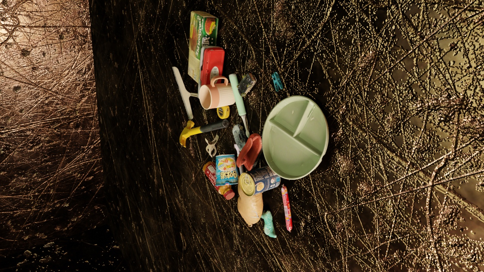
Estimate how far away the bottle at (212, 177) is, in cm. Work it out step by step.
Edge pixels: (205, 163), (231, 198)
Actual size: about 17.2 cm
Size in pixels = sqrt((231 - 205)^2 + (198 - 163)^2) = 44 px
Focal length: about 350 px
Distance from the camera = focal length * actual size / size in pixels = 350 * 17.2 / 44 = 136.8 cm
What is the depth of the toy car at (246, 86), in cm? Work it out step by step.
Edge pixels: (253, 75), (239, 93)
Actual size: about 7.5 cm
Size in pixels = sqrt((253 - 239)^2 + (93 - 75)^2) = 23 px
Distance from the camera = focal length * actual size / size in pixels = 350 * 7.5 / 23 = 114.1 cm
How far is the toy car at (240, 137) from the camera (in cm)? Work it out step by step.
Edge pixels: (234, 124), (244, 146)
Actual size: about 8.1 cm
Size in pixels = sqrt((244 - 234)^2 + (146 - 124)^2) = 24 px
Distance from the camera = focal length * actual size / size in pixels = 350 * 8.1 / 24 = 118.1 cm
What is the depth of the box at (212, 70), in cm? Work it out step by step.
Edge pixels: (202, 46), (199, 92)
Actual size: about 16.2 cm
Size in pixels = sqrt((202 - 199)^2 + (92 - 46)^2) = 46 px
Distance from the camera = focal length * actual size / size in pixels = 350 * 16.2 / 46 = 123.3 cm
